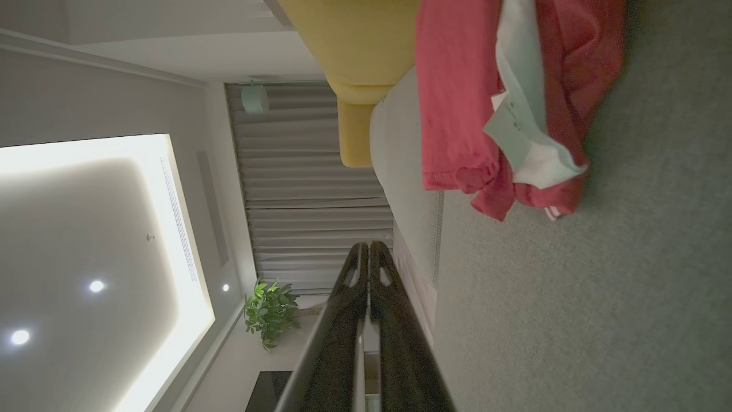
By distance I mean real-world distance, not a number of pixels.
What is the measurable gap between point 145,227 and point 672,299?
10.492ft

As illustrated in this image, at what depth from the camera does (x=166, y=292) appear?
2.753 metres

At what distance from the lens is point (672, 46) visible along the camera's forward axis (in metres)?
0.096

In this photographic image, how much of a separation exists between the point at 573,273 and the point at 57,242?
266.2cm

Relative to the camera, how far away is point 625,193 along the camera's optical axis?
119 mm

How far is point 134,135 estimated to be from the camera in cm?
230.0

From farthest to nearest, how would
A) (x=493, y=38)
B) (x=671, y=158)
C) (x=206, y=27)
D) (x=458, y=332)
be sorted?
1. (x=206, y=27)
2. (x=458, y=332)
3. (x=493, y=38)
4. (x=671, y=158)

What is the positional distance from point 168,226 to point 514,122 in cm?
336.5

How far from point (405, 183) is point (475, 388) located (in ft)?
1.784

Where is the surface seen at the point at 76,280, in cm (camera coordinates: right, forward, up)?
(-201.6, 189.0, -35.7)

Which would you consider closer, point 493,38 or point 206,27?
point 493,38

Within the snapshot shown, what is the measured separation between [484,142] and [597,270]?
0.086 m

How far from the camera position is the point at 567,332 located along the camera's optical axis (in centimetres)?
15.3

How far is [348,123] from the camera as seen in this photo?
2.638m

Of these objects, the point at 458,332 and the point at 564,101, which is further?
the point at 458,332

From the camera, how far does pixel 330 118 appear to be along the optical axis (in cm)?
343.3

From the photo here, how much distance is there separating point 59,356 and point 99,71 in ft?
6.538

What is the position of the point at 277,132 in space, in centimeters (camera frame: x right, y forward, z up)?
(-110.1, 347.6, 119.5)

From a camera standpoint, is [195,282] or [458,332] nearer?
[458,332]

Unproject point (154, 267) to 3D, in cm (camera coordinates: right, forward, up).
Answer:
(-198.5, 261.3, -35.8)

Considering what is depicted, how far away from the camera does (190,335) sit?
10.076 feet

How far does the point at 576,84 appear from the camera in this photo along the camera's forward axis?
0.379ft

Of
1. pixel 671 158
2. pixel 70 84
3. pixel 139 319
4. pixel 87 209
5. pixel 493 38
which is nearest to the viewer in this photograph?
pixel 671 158
